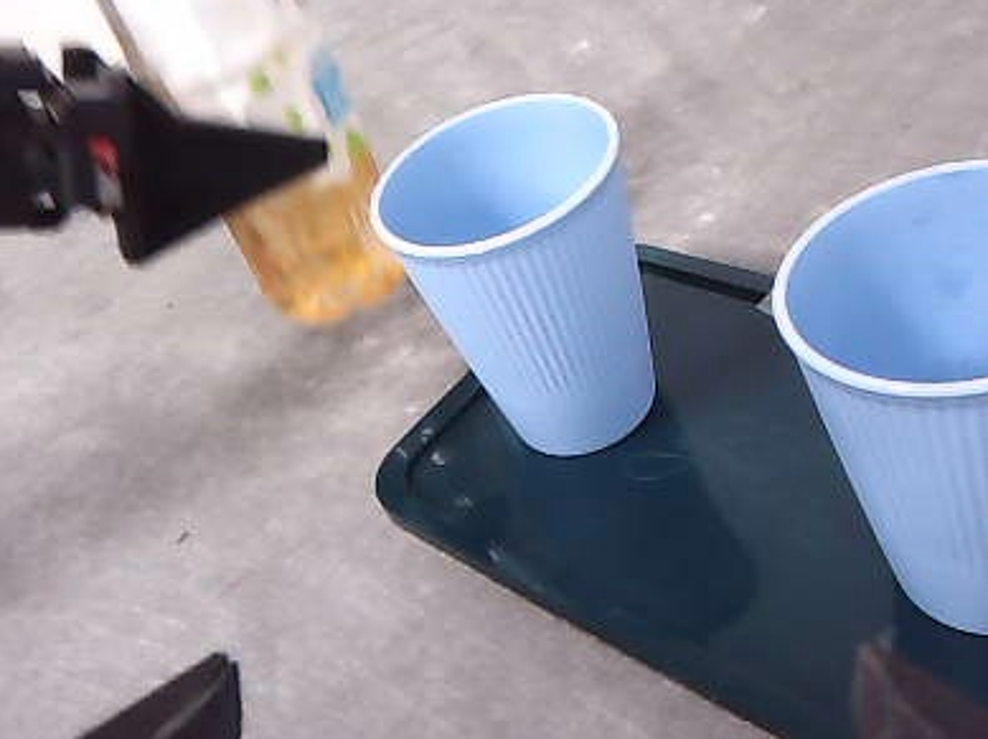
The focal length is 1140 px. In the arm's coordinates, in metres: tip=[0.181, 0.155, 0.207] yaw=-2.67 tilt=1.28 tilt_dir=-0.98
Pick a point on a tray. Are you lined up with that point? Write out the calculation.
Tray: pixel (709, 544)
Where the gripper would land if lowered straight down: below the image
Gap right in the image ≈ -0.008 m
Gap up in the image ≈ 0.177 m
Image right, in the arm's axes = (cos(yaw), sin(yaw)) = (cos(-2.67), sin(-2.67)) = (-0.891, -0.454)
Image up, in the arm's axes = (-sin(yaw), cos(yaw)) = (0.454, -0.891)
Move = gap right * image right + gap up * image up = -0.008 * (-0.891, -0.454) + 0.177 * (0.454, -0.891) = (0.087, -0.154) m
Goal = tip + move = (0.181, 0.155) + (0.087, -0.154) = (0.268, 0.001) m
Distance to move = sqrt(0.087^2 + (-0.154)^2) = 0.177 m
Lined up (within 0.02 m)? 0.177 >= 0.02, so no
